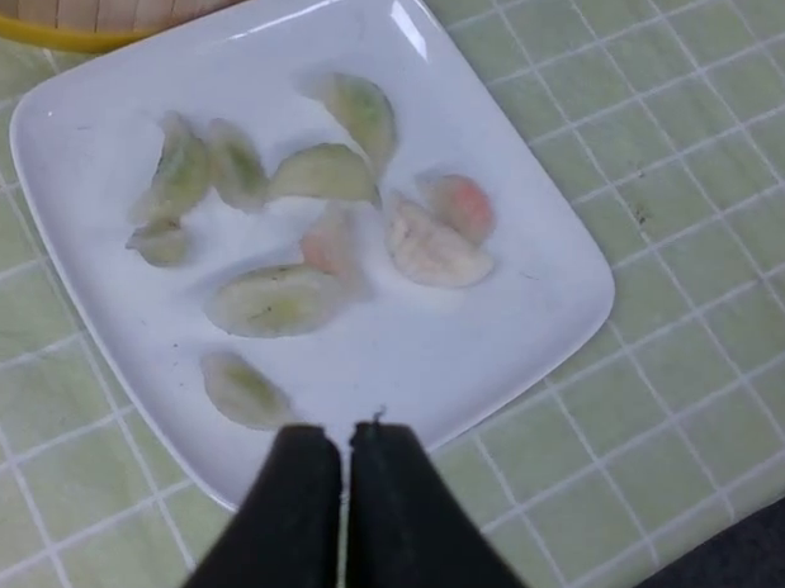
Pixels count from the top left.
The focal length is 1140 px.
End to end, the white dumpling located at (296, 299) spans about 0.07 m.
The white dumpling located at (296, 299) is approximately 0.03 m in width.
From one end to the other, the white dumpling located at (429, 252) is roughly 0.05 m.
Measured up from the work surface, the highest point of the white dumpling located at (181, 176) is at 0.03 m.
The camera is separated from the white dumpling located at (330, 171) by 0.55 m.
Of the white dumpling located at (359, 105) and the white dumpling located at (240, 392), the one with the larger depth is the white dumpling located at (359, 105).
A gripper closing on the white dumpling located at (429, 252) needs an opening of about 0.03 m.
